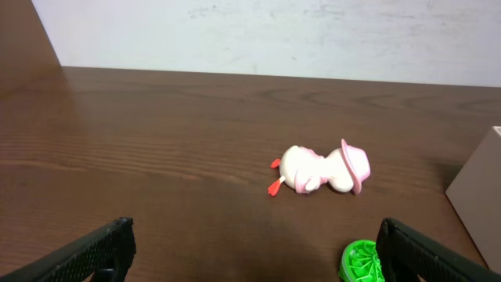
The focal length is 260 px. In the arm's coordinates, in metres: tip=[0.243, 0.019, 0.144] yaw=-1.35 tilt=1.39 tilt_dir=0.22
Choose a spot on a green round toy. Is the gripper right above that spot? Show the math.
Green round toy: at (361, 265)
Where the gripper would land: below the image
Error right in the image ≈ 0.099 m
Error up in the image ≈ 0.057 m
Image right, in the arm's axes = (cos(yaw), sin(yaw)) = (cos(-1.35), sin(-1.35)) = (0.219, -0.976)
Image up, in the arm's axes = (-sin(yaw), cos(yaw)) = (0.976, 0.219)
Move = error right * image right + error up * image up = 0.099 * (0.219, -0.976) + 0.057 * (0.976, 0.219) = (0.077, -0.084) m
New position = tip + move = (0.243, 0.019) + (0.077, -0.084) = (0.320, -0.065) m
Distance to move = sqrt(0.077^2 + (-0.084)^2) = 0.114 m
Lined up (within 0.02 m)? 0.114 >= 0.02, so no
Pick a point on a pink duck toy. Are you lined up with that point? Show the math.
Pink duck toy: at (308, 169)
Where the gripper would land: below the image
Error right in the image ≈ 0.070 m
Error up in the image ≈ 0.164 m
Image right, in the arm's axes = (cos(yaw), sin(yaw)) = (cos(-1.35), sin(-1.35)) = (0.219, -0.976)
Image up, in the arm's axes = (-sin(yaw), cos(yaw)) = (0.976, 0.219)
Move = error right * image right + error up * image up = 0.070 * (0.219, -0.976) + 0.164 * (0.976, 0.219) = (0.175, -0.032) m
New position = tip + move = (0.243, 0.019) + (0.175, -0.032) = (0.418, -0.013) m
Distance to move = sqrt(0.175^2 + (-0.032)^2) = 0.178 m
Lined up (within 0.02 m)? 0.178 >= 0.02, so no
